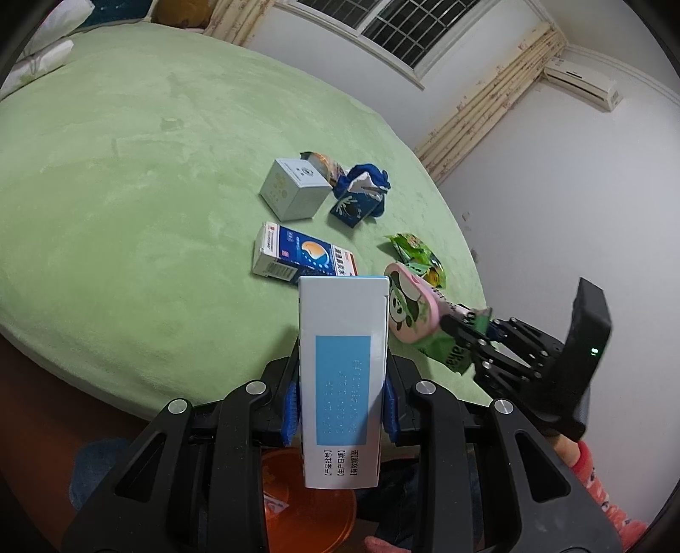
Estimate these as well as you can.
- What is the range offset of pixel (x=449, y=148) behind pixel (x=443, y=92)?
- 0.30 meters.
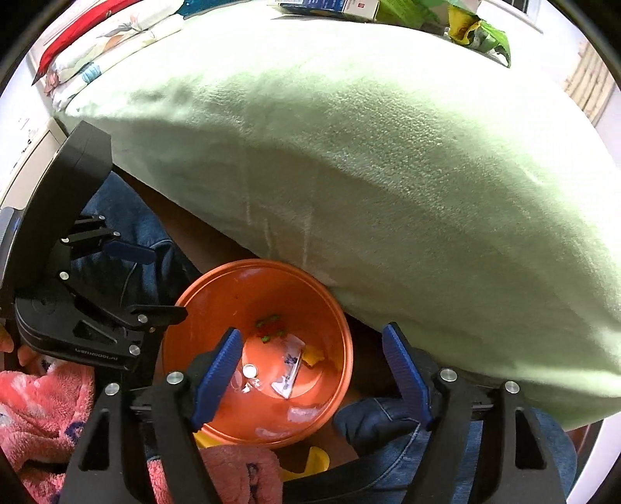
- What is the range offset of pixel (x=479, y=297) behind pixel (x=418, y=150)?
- 0.04 meters.
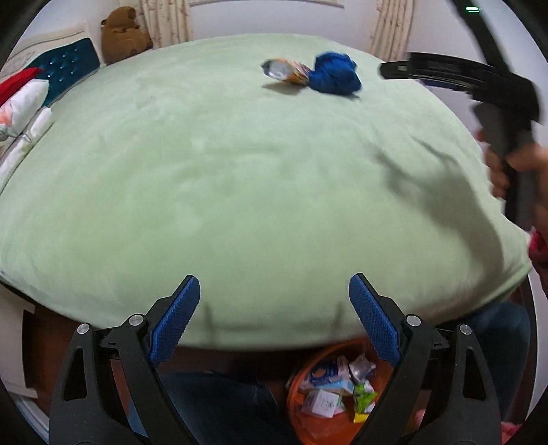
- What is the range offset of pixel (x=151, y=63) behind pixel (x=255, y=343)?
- 0.48 meters.
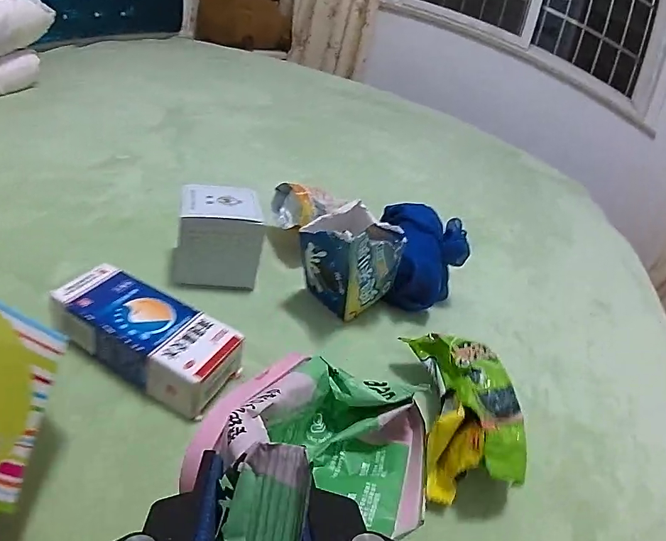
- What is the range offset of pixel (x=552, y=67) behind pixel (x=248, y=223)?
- 1.49 meters.
